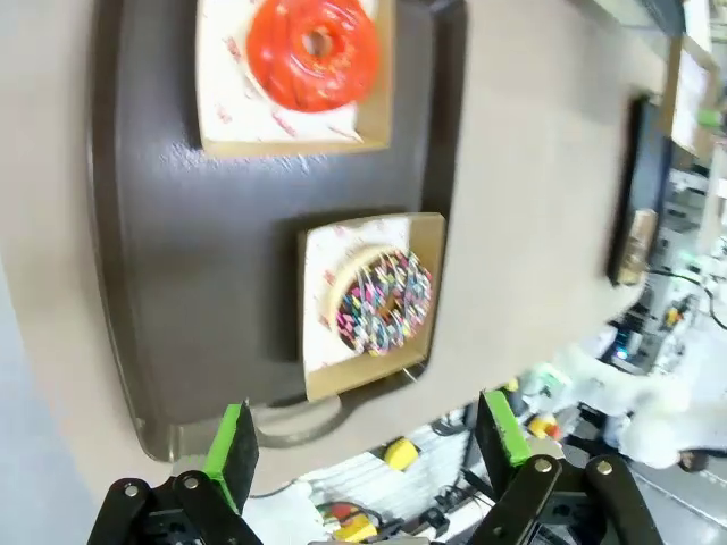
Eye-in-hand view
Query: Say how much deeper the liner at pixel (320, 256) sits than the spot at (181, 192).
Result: 61 mm
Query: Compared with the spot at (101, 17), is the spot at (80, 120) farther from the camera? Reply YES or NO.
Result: YES
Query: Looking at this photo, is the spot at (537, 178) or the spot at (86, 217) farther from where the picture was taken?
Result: The spot at (537, 178)
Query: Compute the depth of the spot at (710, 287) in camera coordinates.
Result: 2109 mm
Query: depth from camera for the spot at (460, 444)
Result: 864 mm
